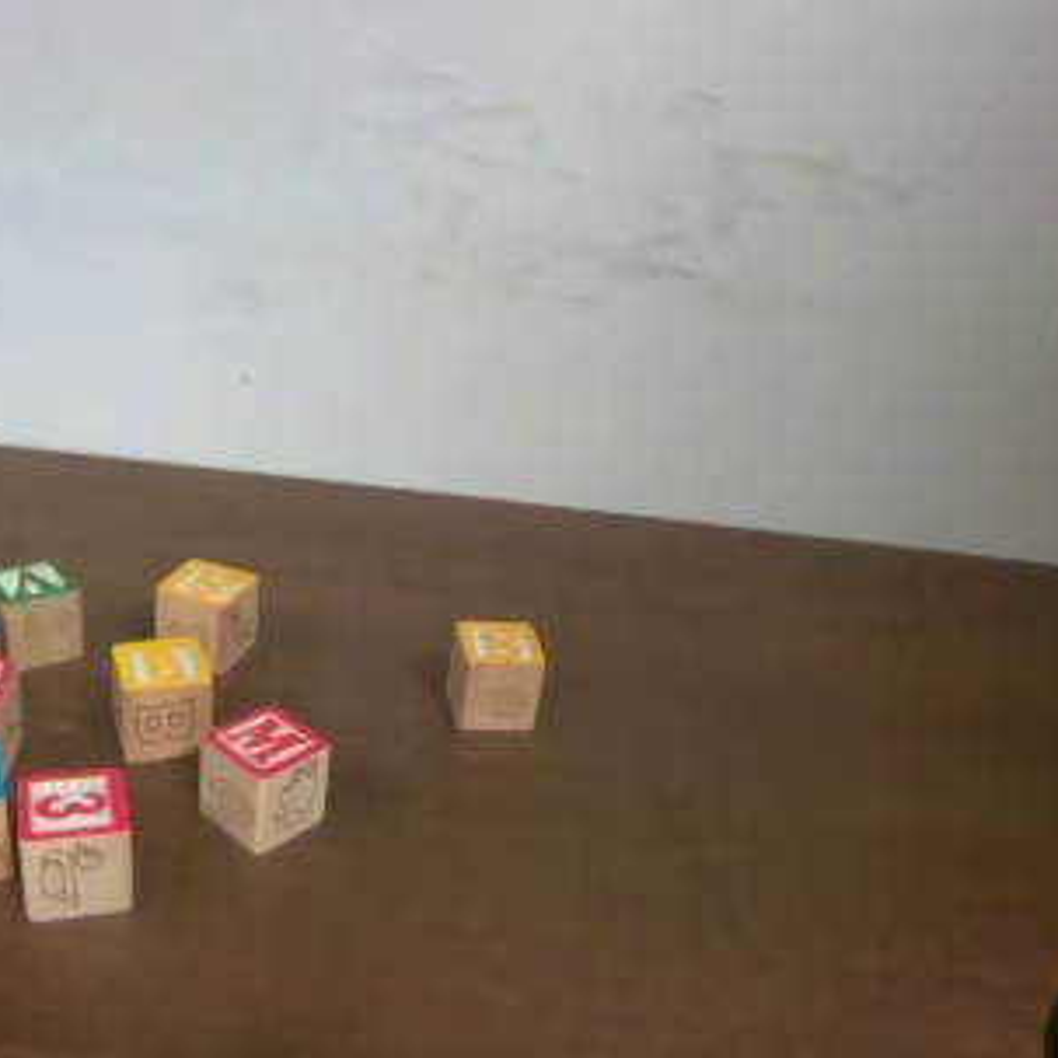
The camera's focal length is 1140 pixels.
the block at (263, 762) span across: 46 millimeters
